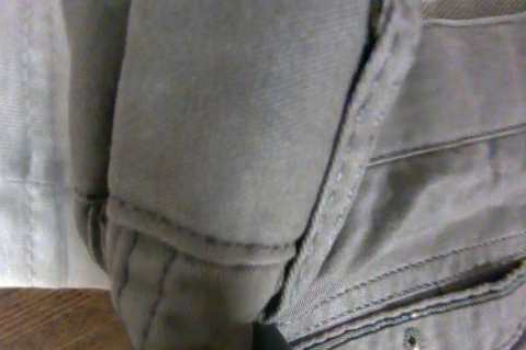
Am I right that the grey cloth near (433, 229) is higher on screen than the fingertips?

Yes.

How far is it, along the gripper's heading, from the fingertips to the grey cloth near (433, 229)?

That'd be 7.7 cm.

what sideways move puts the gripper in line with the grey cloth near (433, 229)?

Approximately 10.0 cm to the right.

